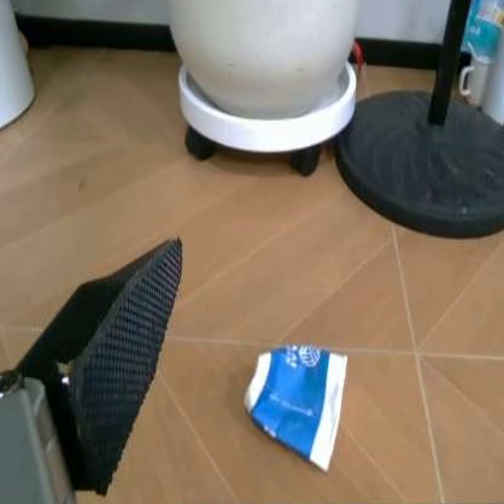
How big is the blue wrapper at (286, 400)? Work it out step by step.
Real span ~ 11.1 cm
Edge pixels: (247, 390), (338, 413)
Span in the image = sqrt((338 - 247)**2 + (413 - 390)**2) = 94 px
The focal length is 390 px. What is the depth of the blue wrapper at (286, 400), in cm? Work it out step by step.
Depth = focal length * real span / span in the image = 390 * 11.1 / 94 = 46.1 cm
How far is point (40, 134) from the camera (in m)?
0.873
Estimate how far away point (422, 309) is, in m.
0.609
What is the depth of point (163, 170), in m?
0.807
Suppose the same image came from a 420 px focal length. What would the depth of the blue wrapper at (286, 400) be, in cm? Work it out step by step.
Depth = focal length * real span / span in the image = 420 * 11.1 / 94 = 49.6 cm
